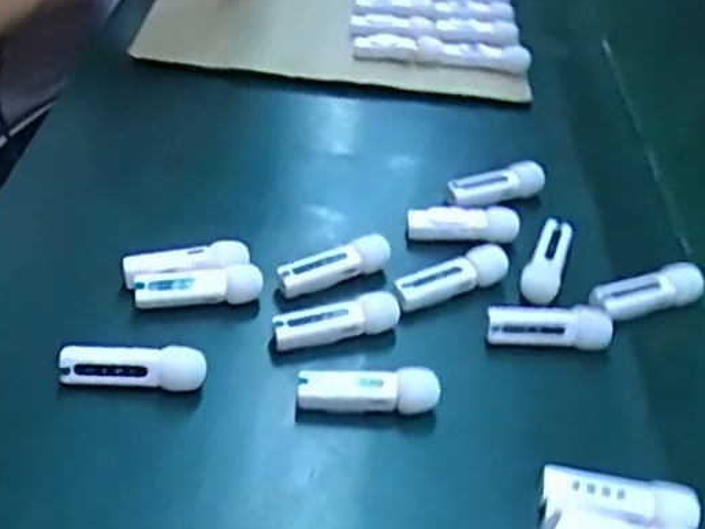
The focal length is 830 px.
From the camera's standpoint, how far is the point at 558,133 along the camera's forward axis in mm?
567

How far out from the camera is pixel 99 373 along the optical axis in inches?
14.52

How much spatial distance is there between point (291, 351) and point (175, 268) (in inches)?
2.86

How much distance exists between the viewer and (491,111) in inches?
23.41

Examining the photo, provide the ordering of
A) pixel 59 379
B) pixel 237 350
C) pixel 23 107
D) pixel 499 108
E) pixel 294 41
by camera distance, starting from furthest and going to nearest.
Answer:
pixel 294 41 > pixel 23 107 > pixel 499 108 > pixel 237 350 > pixel 59 379

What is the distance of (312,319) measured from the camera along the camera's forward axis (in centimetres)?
40.2

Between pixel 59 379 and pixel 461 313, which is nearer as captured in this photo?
pixel 59 379

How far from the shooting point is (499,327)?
417 mm

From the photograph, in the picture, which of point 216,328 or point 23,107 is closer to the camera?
point 216,328

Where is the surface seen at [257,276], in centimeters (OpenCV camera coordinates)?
(-4.9, 0.6, 42.5)

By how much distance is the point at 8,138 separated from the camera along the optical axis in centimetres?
69.1

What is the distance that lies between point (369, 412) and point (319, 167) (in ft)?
0.722

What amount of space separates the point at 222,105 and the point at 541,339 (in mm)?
287

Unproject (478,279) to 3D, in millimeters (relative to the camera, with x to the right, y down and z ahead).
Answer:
(69, 8, 452)

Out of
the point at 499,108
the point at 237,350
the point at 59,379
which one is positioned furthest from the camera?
the point at 499,108

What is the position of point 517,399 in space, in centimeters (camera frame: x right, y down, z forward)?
(8.5, 7.0, 42.8)

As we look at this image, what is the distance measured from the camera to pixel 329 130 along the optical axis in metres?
0.572

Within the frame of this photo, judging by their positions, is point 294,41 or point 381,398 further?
point 294,41

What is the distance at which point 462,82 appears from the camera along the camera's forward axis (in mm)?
615

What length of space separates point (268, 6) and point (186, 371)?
573 mm

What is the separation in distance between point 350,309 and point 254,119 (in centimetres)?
22.0

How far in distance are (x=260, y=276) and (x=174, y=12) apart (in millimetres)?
562

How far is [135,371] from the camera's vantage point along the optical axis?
0.370 m
